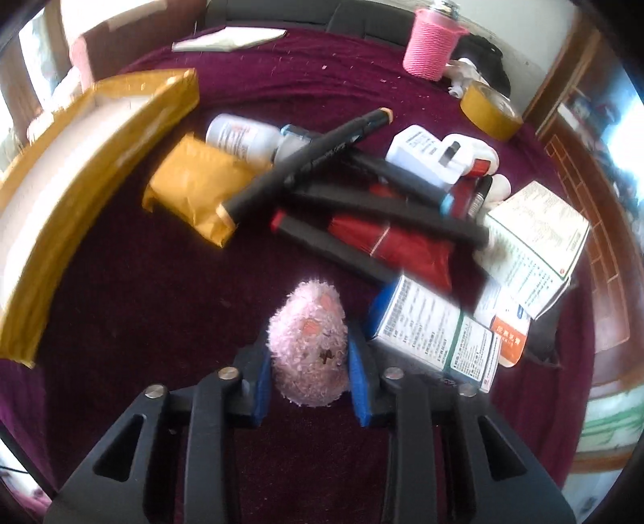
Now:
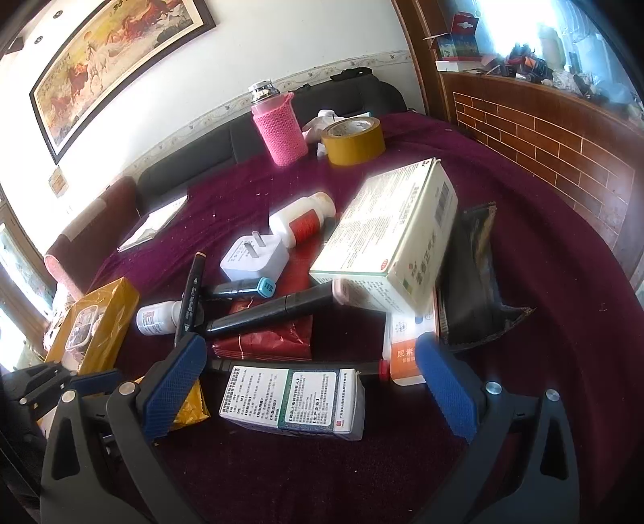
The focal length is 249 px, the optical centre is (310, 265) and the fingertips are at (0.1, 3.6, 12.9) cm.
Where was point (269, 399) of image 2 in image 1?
[440, 336]
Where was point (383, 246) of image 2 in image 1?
[560, 255]
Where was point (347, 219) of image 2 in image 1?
[522, 199]
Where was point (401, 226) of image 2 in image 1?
[571, 252]
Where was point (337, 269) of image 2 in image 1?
[522, 238]
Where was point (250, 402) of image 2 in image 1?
[420, 332]
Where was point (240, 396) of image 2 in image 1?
[410, 320]
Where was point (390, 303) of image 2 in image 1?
[530, 294]
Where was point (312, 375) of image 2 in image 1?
[477, 327]
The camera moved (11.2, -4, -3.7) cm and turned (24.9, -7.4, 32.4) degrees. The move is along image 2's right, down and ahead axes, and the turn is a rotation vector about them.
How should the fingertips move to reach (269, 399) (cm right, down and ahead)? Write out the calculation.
Match in image 1: (440, 336)
Lens distortion: too large to triangulate
Estimated depth ≈ 11.3 cm
Right of the camera ≈ -2.1 cm
Down from the camera ≈ 6.9 cm
From the fingertips = (right, down, depth) − fingertips = (-2.1, 6.9, 11.3) − (0.1, 3.6, 12.9) = (-2.2, 3.3, -1.6) cm
Would closing now pinch that exact spot? no
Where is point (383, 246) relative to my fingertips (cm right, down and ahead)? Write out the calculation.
Match in image 1: (560, 255)
Lens distortion: too large to triangulate
Estimated depth ≈ 12.6 cm
Right of the camera = (x − centre x) × depth ÷ focal length = (383 − 310) × 12.6 ÷ 249 = 3.7 cm
Down from the camera = (y − centre y) × depth ÷ focal length = (246 − 265) × 12.6 ÷ 249 = -1.0 cm
From the fingertips = (right, down, depth) − fingertips = (3.7, -1.0, 12.6) − (0.1, 3.6, 12.9) = (3.6, -4.6, -0.3) cm
Would closing now pinch that exact spot? no
